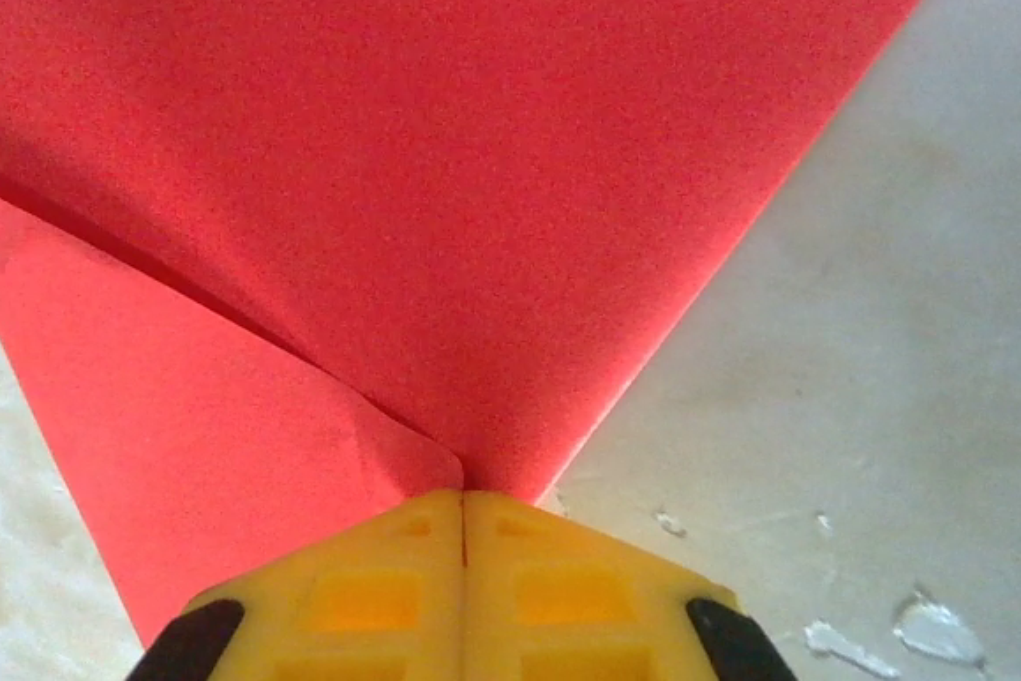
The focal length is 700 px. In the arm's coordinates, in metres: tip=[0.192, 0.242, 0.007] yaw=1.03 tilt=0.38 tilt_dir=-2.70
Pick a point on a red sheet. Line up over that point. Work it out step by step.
Red sheet: at (404, 124)
Where the gripper would land: (462, 525)
Offset right in the image ≈ -0.007 m
Offset up in the image ≈ 0.053 m
Image right, in the arm's axes = (cos(yaw), sin(yaw)) = (cos(1.03), sin(1.03)) = (0.515, 0.857)
Image up, in the arm's axes = (-sin(yaw), cos(yaw)) = (-0.857, 0.515)
Move = offset right × image right + offset up × image up = -0.007 × (0.515, 0.857) + 0.053 × (-0.857, 0.515) = (-0.049, 0.021) m
Target = tip + move = (0.192, 0.242) + (-0.049, 0.021) = (0.143, 0.263) m
Distance to move = √((-0.049)² + 0.021²) = 0.053 m
Already lined up (within 0.02 m)? 0.053 ≥ 0.02, so no
